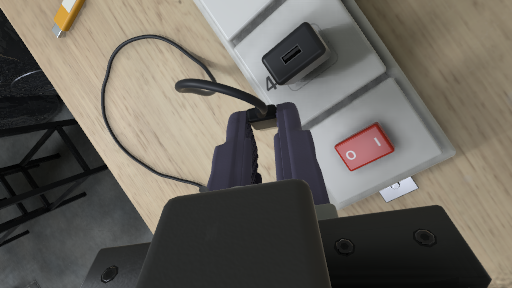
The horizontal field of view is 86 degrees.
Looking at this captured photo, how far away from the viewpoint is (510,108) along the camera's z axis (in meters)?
0.204

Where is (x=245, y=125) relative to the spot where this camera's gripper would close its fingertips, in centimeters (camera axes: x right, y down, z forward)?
(-1.1, 0.0, -2.0)

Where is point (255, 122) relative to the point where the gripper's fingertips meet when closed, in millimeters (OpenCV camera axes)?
(-6, -2, -12)

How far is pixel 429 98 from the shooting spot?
22.0 cm

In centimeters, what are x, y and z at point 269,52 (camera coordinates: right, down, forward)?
(0.9, -5.8, 17.5)

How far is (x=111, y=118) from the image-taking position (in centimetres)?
33.6

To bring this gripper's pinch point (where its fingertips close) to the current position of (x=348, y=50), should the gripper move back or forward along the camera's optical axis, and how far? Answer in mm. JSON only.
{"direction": "forward", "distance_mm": 38}

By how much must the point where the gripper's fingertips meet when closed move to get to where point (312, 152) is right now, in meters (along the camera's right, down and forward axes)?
(0.017, 0.013, -0.048)

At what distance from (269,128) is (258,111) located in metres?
0.040

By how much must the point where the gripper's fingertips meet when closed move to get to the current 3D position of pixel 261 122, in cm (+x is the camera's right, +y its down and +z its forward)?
(-0.3, -0.2, -1.0)

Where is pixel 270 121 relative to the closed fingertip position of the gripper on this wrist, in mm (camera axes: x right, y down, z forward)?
(2, -3, -9)

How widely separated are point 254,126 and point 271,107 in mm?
17

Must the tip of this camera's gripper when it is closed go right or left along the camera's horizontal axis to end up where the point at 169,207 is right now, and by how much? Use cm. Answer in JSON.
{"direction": "left", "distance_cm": 2.4}

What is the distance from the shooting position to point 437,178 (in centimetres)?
23.1

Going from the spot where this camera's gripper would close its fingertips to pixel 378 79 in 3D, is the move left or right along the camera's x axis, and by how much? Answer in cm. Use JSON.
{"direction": "right", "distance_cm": 8.3}

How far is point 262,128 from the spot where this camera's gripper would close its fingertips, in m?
0.006

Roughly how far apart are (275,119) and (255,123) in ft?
0.036

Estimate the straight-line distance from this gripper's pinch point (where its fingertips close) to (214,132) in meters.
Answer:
0.143

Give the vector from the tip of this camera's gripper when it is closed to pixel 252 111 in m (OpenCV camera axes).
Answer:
(-0.008, -0.008, -0.013)

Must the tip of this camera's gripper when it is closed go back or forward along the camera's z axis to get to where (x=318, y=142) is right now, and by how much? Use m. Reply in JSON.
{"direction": "forward", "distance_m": 0.061}
